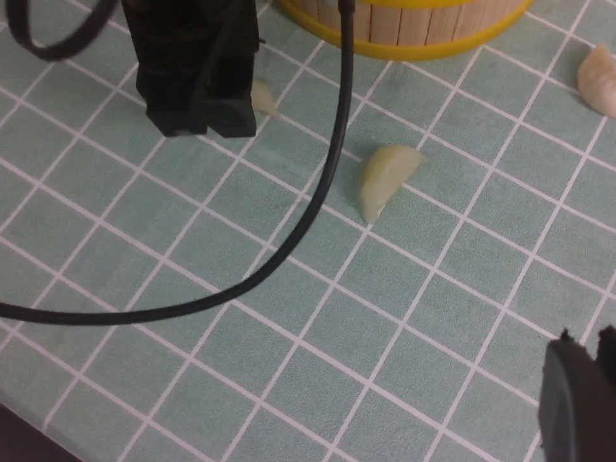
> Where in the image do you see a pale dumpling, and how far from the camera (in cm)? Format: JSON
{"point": [609, 90], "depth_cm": 36}
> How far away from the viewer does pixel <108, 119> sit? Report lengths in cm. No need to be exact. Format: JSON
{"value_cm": 40}
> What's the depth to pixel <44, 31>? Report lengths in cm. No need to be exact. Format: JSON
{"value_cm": 43}
